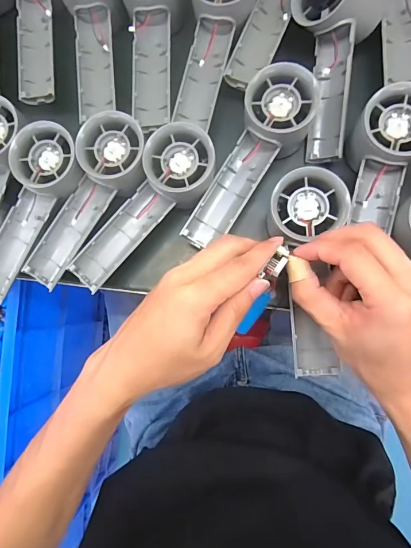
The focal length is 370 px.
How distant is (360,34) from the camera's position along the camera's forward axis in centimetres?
32.0

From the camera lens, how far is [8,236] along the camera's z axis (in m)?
0.327

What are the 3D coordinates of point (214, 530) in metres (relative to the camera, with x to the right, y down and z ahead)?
(0.007, 0.205, 0.295)

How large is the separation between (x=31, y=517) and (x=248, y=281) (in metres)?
0.252

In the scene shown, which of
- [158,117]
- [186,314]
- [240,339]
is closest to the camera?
[186,314]

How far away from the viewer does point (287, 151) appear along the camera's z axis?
0.344m

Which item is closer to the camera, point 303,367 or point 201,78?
point 303,367

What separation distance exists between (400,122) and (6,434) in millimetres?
525

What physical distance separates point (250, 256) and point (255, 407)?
252 mm

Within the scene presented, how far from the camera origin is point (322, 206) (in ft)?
0.946

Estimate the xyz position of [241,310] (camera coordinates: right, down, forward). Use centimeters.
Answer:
(2.4, 2.5, 25.4)

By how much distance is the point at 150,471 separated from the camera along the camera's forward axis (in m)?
0.363

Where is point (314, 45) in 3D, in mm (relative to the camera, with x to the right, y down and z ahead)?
(94, -199, 321)

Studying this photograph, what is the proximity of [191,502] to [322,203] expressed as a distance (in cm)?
27.7

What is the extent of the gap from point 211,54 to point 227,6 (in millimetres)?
37

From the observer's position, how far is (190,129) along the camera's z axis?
0.294 metres

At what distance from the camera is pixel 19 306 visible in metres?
0.466

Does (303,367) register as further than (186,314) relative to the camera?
Yes

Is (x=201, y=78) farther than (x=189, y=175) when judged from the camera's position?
Yes

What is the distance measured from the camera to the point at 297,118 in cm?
30.0

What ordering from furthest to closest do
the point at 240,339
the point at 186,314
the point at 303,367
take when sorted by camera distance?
the point at 240,339, the point at 303,367, the point at 186,314

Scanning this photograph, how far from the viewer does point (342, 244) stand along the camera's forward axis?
0.771 feet

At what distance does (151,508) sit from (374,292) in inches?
10.37
